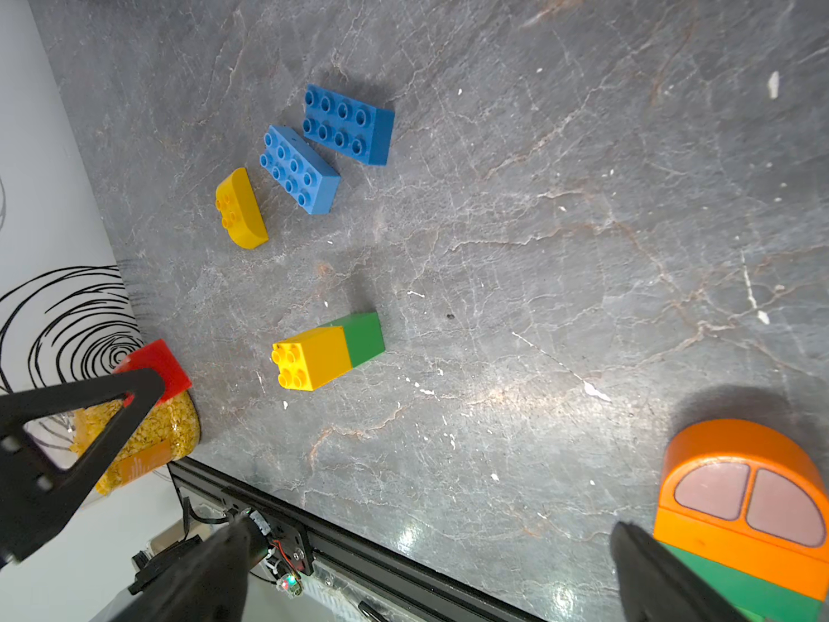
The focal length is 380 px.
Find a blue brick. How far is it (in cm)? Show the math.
Location: (295, 166)
Edges: (265, 135), (331, 202)
Apparent span = √((331 − 265)² + (202 − 135)²) = 94 px
Physical span ≈ 7.0 cm
Distance from the camera = focal length × physical span ÷ apparent span = 380 × 7.0 ÷ 94 = 28.3 cm
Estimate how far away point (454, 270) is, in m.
0.255
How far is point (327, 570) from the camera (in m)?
0.460
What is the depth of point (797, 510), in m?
0.158
